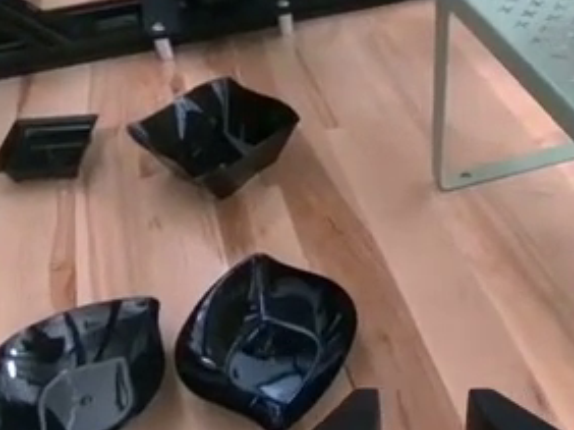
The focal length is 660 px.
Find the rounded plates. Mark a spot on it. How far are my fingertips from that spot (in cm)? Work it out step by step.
Where the fingertips would meet: pixel (429, 412), depth ≈ 10.9 cm
Rounded plates: pixel (255, 337), depth ≈ 32.7 cm
Ahead = object depth - fingertip depth = 32.7 - 10.9 = 21.8 cm
Right of the fingertips ≈ -6.5 cm
Down from the fingertips ≈ 0.0 cm
Total distance = √(ahead² + right² + down²) = √(21.8² + (-6.5)² + 0.0²) = 22.7 cm
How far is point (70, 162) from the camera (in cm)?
45.1
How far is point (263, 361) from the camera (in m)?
0.318
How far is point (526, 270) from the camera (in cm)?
37.5
